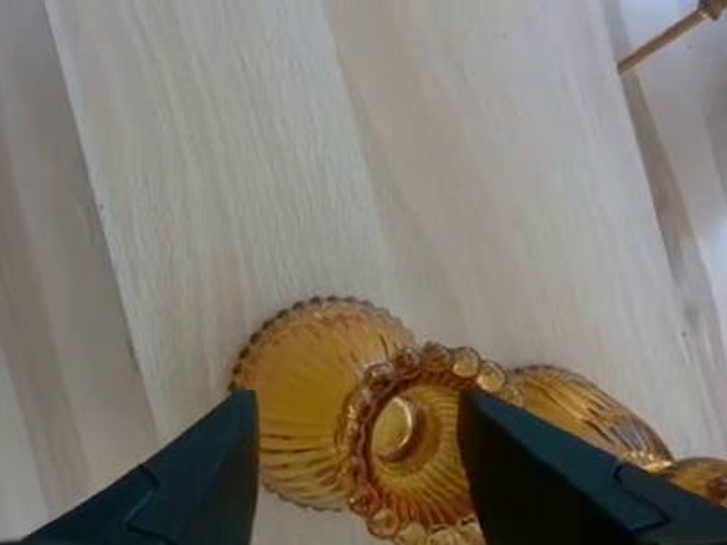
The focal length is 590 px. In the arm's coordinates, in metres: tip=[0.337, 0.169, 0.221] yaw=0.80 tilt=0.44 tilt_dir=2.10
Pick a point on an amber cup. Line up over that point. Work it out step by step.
Amber cup: pixel (401, 444)
Where the gripper would land: (327, 397)
Offset right in the picture ≈ 0.015 m
Offset up in the picture ≈ -0.010 m
Picture right, in the arm's axes = (cos(yaw), sin(yaw)) = (cos(0.80), sin(0.80)) = (0.697, 0.717)
Picture up, in the arm's axes = (-sin(yaw), cos(yaw)) = (-0.717, 0.697)
Move = offset right × picture right + offset up × picture up = 0.015 × (0.697, 0.717) + (-0.010) × (-0.717, 0.697) = (0.018, 0.004) m
New position = tip + move = (0.337, 0.169) + (0.018, 0.004) = (0.355, 0.173) m
Length of the move = √(0.018² + 0.004²) = 0.018 m
Lined up already (within 0.02 m)? 0.018 < 0.02, so yes
